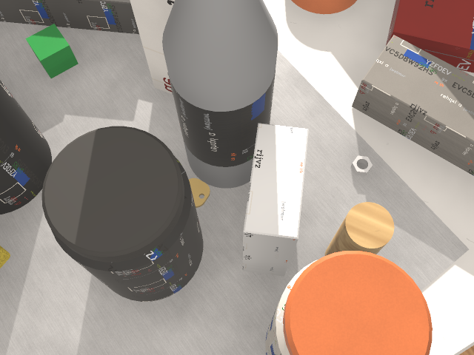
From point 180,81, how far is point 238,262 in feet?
0.490

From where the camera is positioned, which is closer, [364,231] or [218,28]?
[218,28]

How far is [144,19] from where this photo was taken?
1.122 ft

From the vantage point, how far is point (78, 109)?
41.7cm

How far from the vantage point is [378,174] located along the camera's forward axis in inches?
15.54

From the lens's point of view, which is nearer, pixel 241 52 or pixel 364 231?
pixel 241 52

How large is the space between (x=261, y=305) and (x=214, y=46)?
188 millimetres

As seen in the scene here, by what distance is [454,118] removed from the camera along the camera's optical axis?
36.9 cm

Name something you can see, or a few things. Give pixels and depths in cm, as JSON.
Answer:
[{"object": "nut", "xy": [363, 160], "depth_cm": 39.5}, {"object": "jar", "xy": [124, 212], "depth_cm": 25.7}]

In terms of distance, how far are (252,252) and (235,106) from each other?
90 millimetres

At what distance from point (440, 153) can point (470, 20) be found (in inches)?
4.33

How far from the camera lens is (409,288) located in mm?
227

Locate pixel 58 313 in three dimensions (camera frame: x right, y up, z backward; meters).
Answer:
(-0.120, -0.092, -0.358)

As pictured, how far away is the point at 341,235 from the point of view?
311mm

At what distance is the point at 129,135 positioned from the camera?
0.273 meters

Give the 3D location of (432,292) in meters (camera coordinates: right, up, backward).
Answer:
(0.134, -0.079, -0.363)

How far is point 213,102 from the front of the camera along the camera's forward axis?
276mm

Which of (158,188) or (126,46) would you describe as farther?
(126,46)
